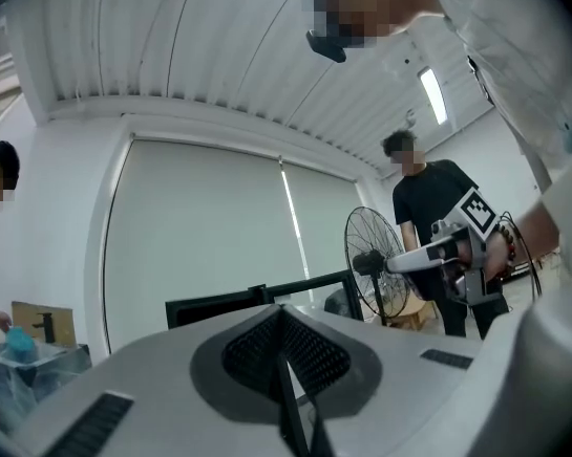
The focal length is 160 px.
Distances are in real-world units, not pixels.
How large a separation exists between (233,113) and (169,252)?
1567 millimetres

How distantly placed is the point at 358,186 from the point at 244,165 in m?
2.228

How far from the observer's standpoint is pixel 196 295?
1007mm

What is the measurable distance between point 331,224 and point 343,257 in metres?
0.451

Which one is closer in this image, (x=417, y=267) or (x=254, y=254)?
(x=417, y=267)

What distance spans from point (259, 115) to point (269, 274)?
1.812 m

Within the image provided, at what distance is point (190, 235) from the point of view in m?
1.127

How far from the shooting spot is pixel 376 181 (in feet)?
10.204

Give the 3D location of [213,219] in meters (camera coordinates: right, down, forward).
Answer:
(-0.616, -0.077, 1.270)

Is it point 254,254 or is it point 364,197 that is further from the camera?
point 364,197

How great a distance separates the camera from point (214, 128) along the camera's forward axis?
1.402 m

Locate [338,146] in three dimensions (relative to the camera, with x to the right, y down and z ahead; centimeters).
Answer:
(87.8, -136.2, 240.5)

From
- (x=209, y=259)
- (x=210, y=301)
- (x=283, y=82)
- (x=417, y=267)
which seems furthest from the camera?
(x=283, y=82)

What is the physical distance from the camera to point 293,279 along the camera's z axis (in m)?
1.472

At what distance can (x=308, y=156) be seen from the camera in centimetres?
214.3

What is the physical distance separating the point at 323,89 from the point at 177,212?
200.7 centimetres

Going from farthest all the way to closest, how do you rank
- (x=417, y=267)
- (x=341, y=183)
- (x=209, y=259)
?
(x=341, y=183), (x=209, y=259), (x=417, y=267)

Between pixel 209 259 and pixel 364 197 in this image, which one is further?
pixel 364 197

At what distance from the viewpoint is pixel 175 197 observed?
115.4cm

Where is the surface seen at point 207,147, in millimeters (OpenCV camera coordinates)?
(-837, -882, 1479)

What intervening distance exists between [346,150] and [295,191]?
144.0 cm

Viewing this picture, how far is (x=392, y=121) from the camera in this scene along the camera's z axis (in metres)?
1.941

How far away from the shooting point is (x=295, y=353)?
82 millimetres
